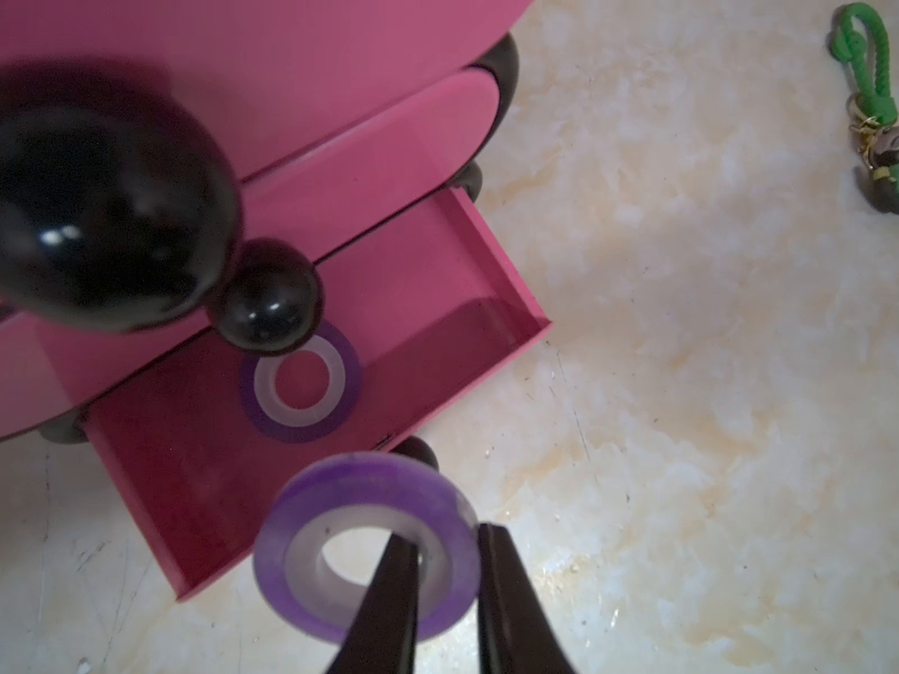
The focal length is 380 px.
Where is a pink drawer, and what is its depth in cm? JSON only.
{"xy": [435, 312], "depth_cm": 19.6}
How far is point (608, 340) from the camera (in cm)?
21.0
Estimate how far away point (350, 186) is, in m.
0.10
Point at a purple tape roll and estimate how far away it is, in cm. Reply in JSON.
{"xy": [356, 490], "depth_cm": 8.0}
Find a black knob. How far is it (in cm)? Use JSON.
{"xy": [82, 186], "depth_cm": 4.2}
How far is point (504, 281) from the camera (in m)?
0.17
